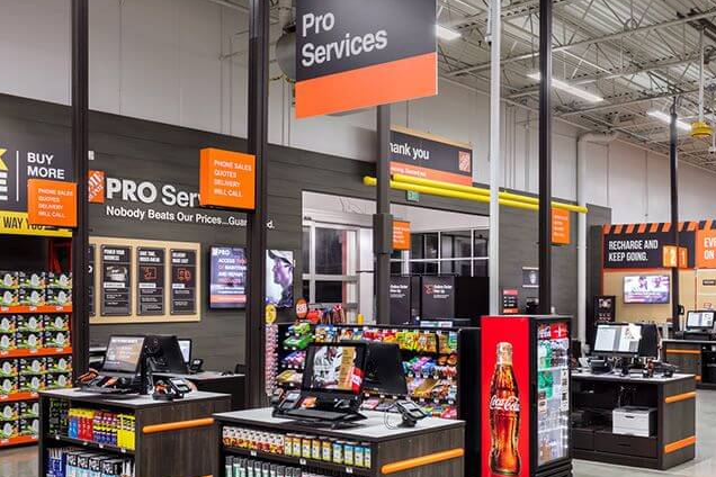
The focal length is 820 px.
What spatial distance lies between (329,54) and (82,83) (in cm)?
349

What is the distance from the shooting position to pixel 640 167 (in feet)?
74.0

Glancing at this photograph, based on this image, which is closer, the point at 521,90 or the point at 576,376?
the point at 576,376

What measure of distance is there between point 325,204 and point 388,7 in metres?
8.68

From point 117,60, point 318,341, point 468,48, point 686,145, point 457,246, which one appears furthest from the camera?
point 686,145

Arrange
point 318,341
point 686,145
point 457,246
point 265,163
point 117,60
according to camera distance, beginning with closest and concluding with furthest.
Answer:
point 265,163
point 318,341
point 117,60
point 457,246
point 686,145

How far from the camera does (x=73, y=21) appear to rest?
8.09 m

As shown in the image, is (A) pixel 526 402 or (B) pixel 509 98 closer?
(A) pixel 526 402

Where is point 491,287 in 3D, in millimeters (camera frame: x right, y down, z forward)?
(1148, 421, 7009)

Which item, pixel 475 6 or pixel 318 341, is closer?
pixel 318 341

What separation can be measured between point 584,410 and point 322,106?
4566 mm

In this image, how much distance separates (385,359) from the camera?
520cm

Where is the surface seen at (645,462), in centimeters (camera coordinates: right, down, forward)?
(269, 211, 751)

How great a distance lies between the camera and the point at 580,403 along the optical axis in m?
8.37

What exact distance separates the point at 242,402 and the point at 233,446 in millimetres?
2621

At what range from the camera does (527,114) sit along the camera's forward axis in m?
17.8

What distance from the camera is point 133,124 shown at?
10.9m

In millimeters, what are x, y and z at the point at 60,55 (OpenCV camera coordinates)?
(-3535, -2200, 10348)

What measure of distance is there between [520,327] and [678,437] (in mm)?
2559

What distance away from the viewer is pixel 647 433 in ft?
24.7

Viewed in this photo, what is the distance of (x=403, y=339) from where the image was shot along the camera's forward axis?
686 cm

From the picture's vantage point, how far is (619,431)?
25.4ft

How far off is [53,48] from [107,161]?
4.76 feet
